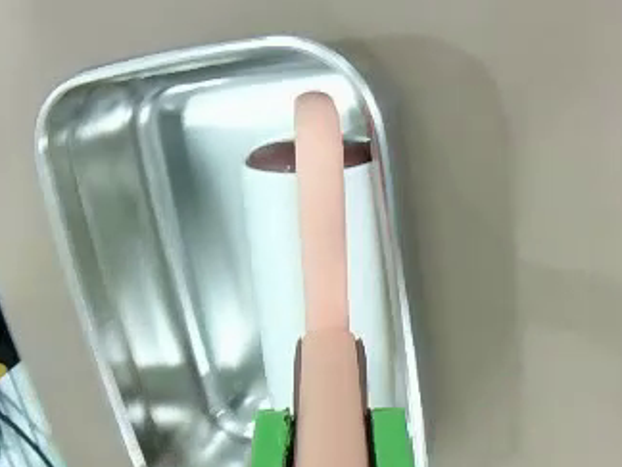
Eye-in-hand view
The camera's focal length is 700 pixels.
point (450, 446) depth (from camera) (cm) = 28.2
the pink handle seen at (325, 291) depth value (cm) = 15.9
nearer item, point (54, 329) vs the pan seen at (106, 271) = pan seen at (106, 271)
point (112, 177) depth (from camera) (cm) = 26.8
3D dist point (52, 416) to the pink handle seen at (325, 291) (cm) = 28.1
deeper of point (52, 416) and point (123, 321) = point (52, 416)
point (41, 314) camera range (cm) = 34.9
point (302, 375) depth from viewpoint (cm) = 14.9
